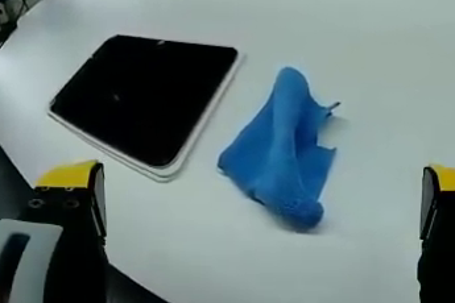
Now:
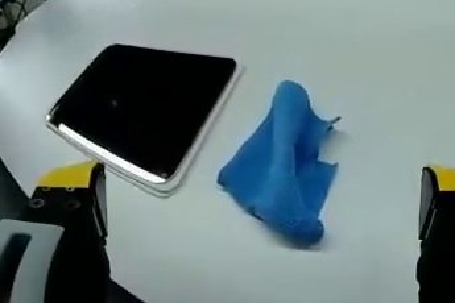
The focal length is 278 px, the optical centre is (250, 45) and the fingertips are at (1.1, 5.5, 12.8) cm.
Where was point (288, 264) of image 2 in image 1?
[288, 250]
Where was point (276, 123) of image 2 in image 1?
[276, 107]
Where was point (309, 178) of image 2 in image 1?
[308, 162]
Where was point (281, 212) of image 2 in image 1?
[281, 195]
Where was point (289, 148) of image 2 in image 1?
[289, 132]
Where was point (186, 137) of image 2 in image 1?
[187, 124]
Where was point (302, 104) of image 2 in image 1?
[302, 90]
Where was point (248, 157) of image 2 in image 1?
[248, 141]
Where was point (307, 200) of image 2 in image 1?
[307, 183]
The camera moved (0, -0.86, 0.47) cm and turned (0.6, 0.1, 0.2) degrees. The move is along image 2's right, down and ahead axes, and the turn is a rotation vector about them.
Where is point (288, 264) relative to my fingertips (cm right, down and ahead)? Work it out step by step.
Same point in image 1: (288, 250)
Lens distortion: too large to triangulate
Depth ≈ 13.7 cm
Right of the camera ≈ 2.4 cm
Down from the camera ≈ 14.2 cm
Offset = (right, down, depth) - fingertips = (2.4, 14.2, 13.7) - (1.1, 5.5, 12.8) = (1.3, 8.7, 0.9) cm
Between the fingers? no
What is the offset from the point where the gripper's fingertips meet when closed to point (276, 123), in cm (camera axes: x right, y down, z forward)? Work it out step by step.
Same point in image 1: (276, 107)
Lens distortion: too large to triangulate
Depth ≈ 20.4 cm
Right of the camera ≈ 2.0 cm
Down from the camera ≈ 5.9 cm
Offset = (right, down, depth) - fingertips = (2.0, 5.9, 20.4) - (1.1, 5.5, 12.8) = (0.9, 0.4, 7.6) cm
Between the fingers? no
